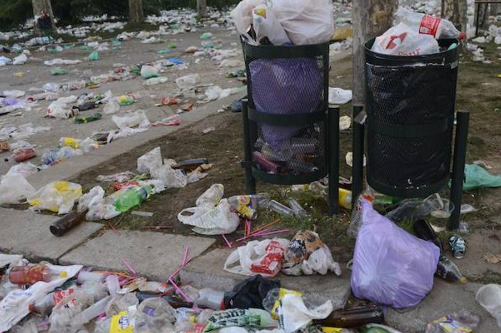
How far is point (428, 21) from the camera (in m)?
2.916
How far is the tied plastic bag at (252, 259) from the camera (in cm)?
294.9
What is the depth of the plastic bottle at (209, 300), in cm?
284.0
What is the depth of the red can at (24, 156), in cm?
540.6
